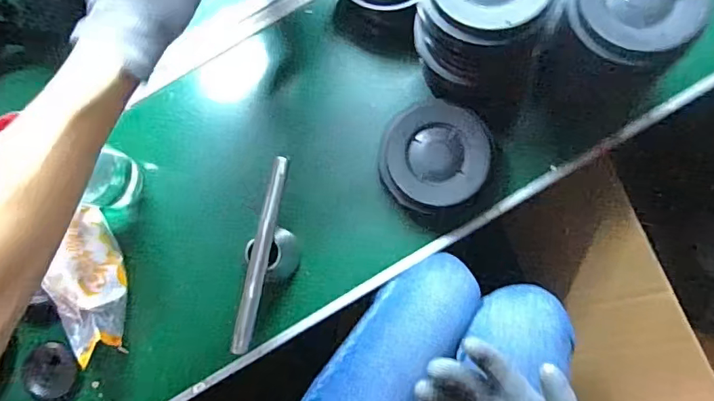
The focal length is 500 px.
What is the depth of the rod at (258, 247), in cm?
51.0
